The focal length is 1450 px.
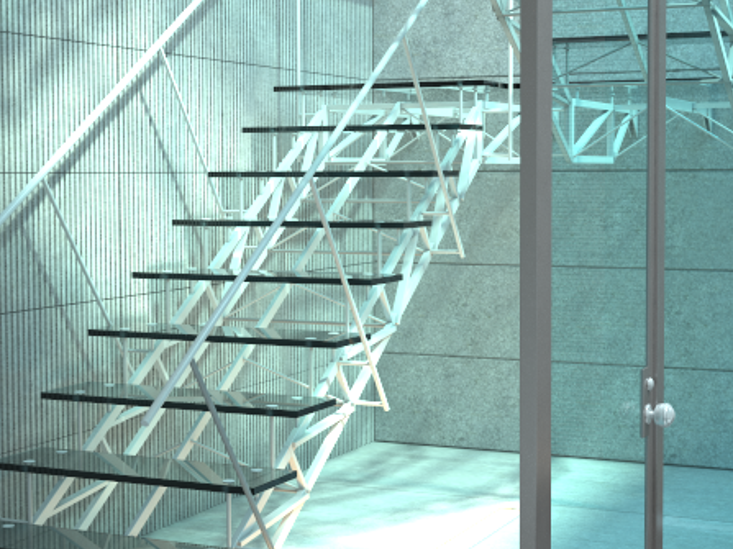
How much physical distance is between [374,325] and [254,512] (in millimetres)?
1169

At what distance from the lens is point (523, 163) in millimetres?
2300

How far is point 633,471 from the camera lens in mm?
2935

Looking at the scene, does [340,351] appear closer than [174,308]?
Yes

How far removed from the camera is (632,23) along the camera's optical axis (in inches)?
112

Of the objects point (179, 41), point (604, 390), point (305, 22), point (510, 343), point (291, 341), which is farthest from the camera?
point (510, 343)

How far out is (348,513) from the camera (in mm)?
5168

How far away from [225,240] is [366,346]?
130 cm

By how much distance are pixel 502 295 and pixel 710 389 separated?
2669 mm

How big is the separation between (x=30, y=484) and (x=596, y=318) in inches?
76.3

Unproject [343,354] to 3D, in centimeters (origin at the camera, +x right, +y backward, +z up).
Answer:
(-7, -428, -24)

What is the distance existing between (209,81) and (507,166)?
1564mm

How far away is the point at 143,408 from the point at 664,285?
75.5 inches

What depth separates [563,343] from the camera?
248 cm

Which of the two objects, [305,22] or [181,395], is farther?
[305,22]

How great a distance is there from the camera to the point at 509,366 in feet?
20.5

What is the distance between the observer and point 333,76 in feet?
20.0

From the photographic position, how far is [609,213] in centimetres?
272

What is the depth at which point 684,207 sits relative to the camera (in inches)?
129

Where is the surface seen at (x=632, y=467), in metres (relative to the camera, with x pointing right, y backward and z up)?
(0.53, -2.92, -0.39)

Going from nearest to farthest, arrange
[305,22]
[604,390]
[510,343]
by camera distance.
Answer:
[604,390]
[305,22]
[510,343]

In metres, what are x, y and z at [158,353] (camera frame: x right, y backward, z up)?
(-0.65, -4.52, -0.24)

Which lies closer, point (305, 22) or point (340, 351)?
point (340, 351)
